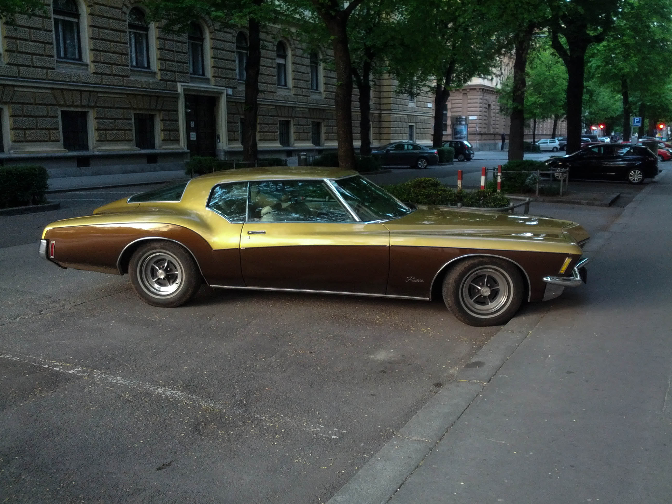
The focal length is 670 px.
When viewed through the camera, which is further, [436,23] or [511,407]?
[436,23]

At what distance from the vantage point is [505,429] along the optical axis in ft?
12.6

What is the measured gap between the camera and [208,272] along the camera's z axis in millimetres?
6422

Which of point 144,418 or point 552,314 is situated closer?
point 144,418

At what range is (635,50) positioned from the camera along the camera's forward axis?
92.0ft

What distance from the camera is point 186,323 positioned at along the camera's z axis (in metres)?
6.17

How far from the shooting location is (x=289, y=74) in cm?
3384

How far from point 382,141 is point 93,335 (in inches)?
1467

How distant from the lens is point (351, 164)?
1435 cm

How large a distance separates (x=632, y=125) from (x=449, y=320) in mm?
49536

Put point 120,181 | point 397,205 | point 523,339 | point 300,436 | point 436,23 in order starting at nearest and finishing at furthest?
point 300,436 → point 523,339 → point 397,205 → point 436,23 → point 120,181

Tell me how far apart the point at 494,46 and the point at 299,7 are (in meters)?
6.71

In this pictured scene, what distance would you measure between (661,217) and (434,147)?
79.1 feet

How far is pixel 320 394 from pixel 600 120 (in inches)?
2943

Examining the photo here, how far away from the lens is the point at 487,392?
436 centimetres

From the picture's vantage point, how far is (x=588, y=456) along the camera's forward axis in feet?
11.6

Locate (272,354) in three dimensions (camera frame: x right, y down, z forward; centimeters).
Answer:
(-52, 82, 537)

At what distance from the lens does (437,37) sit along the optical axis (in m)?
17.1

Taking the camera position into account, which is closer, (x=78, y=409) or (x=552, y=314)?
(x=78, y=409)

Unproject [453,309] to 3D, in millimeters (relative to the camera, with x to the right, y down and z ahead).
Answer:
(1050, 513, 5949)

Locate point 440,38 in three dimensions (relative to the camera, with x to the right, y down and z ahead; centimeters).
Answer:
(295, -606, 1889)

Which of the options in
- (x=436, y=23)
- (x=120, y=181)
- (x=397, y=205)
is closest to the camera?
(x=397, y=205)

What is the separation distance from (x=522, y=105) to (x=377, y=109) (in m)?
19.4
